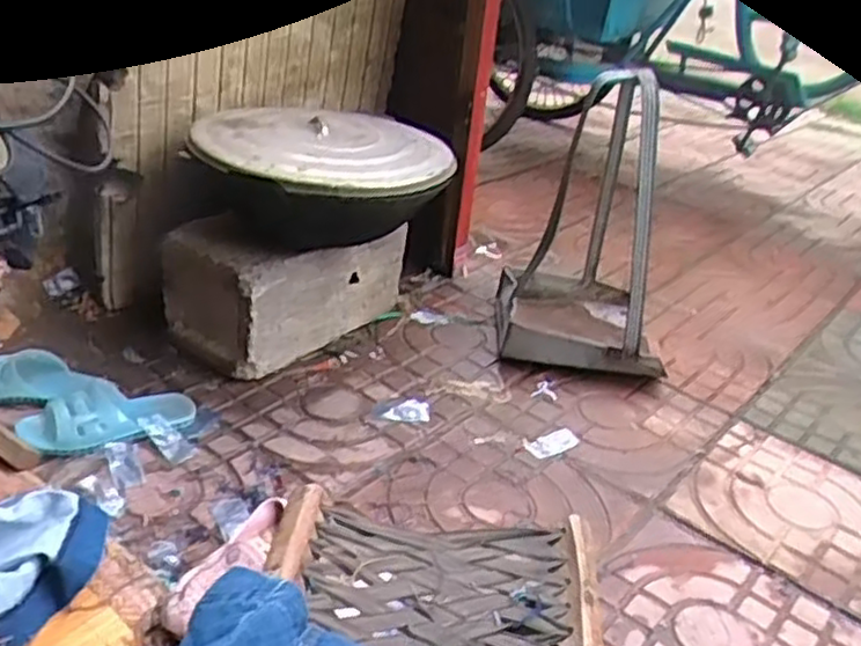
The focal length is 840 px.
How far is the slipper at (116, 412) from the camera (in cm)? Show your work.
Edge pixels: (19, 437), (188, 396)
Actual size parallel to the image plane ≈ 23.5 cm
Apparent size = √((188 − 19)² + (437 − 396)²) = 174 px
Depth = focal length × actual size ÷ apparent size = 840 × 23.5 ÷ 174 = 113.4 cm
